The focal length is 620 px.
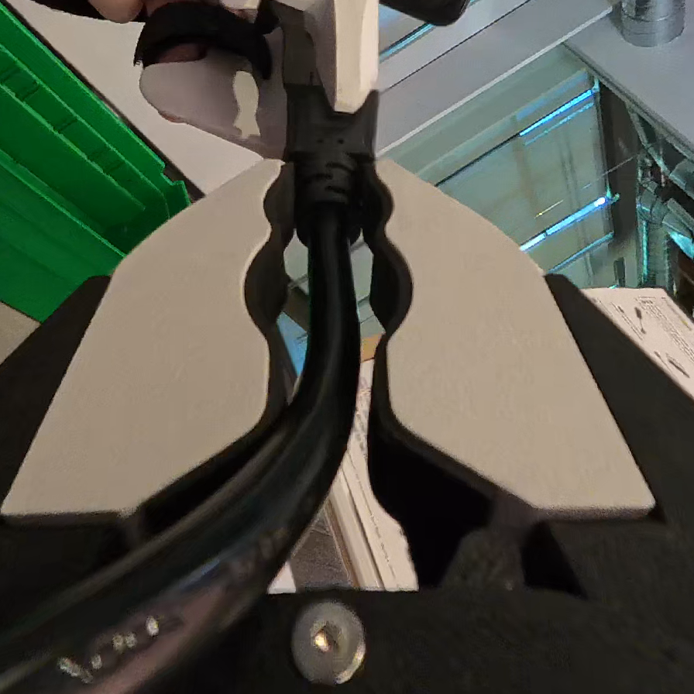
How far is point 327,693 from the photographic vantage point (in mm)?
55

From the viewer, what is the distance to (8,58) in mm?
497

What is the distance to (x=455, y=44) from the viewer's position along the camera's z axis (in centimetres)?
349.8

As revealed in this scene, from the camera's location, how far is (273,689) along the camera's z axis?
55 mm
